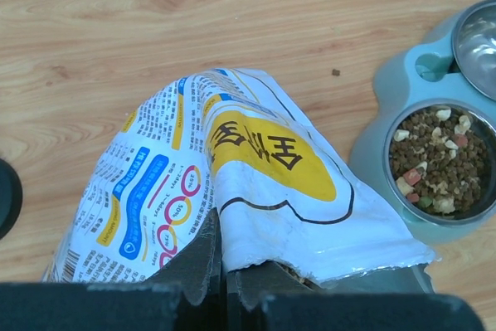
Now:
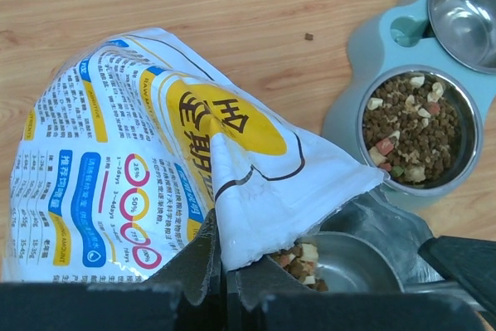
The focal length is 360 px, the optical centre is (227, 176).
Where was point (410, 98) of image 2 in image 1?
[437, 130]
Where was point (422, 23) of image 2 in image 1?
[447, 59]
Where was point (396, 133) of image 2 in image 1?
[424, 164]
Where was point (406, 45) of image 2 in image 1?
[431, 80]
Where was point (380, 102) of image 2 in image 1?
[406, 134]
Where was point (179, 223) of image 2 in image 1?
hidden
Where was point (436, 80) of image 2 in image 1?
[463, 114]
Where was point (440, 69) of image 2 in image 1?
[466, 102]
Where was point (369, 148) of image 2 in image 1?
[396, 178]
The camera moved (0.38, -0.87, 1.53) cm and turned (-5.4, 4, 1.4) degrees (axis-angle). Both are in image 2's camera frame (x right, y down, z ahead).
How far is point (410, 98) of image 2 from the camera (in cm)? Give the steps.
Match in image 1: (437, 130)
Lens distortion: small
Without the rotation = (437, 130) rotated by (5.4, -4, -1.4) degrees = (406, 93)
Shift in y = 93 − 98 = -5 px, too small to triangulate
Depth by eye ≈ 35.7 cm
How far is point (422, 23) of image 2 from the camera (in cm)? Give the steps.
Match in image 1: (447, 59)
Lens distortion: small
Without the rotation = (447, 59) rotated by (5.4, -4, -1.4) degrees = (418, 21)
Shift in x = 418 − 422 = -4 px, too small to triangulate
Depth by eye ≈ 37.3 cm
